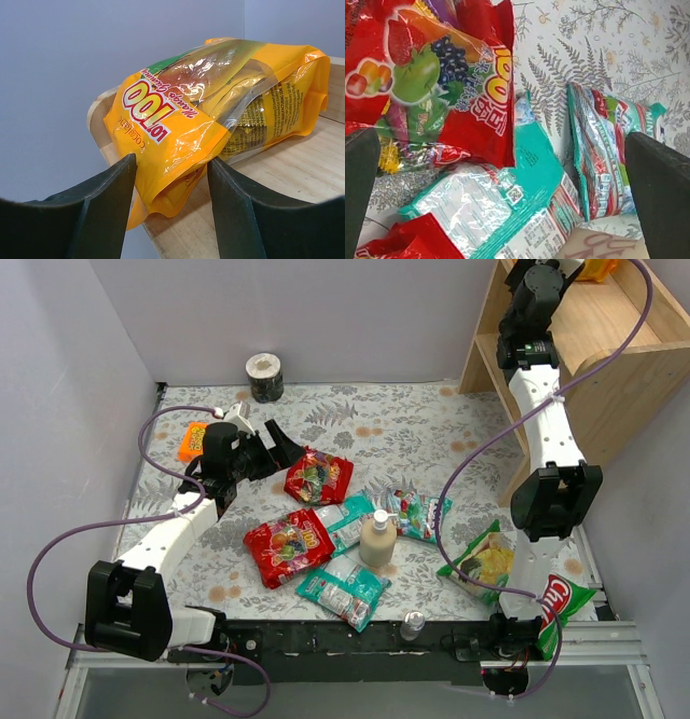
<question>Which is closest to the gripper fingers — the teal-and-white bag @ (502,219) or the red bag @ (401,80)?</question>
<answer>The red bag is the closer one.</answer>
